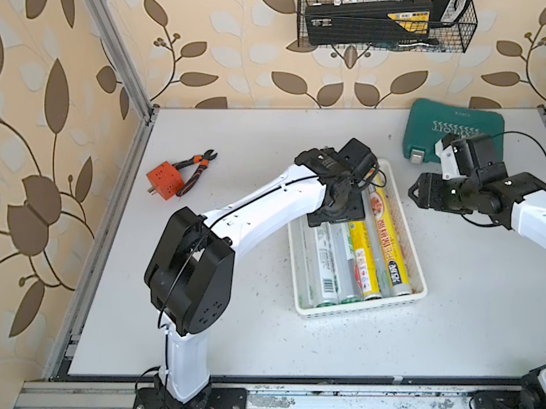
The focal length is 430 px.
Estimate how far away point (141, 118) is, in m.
1.261
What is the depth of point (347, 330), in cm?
85.0
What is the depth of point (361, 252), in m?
0.873
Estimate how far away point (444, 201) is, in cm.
77.1
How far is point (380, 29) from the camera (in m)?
0.857
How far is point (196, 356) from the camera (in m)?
0.595
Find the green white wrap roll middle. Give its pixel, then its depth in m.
(306, 274), 0.872 m
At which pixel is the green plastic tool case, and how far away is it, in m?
(426, 123), 1.155 m
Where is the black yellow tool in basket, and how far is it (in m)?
(411, 15), 0.823 m
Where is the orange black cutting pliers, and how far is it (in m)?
(202, 161), 1.102 m
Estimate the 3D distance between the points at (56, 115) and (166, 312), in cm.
56.3
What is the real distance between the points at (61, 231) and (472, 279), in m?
0.874
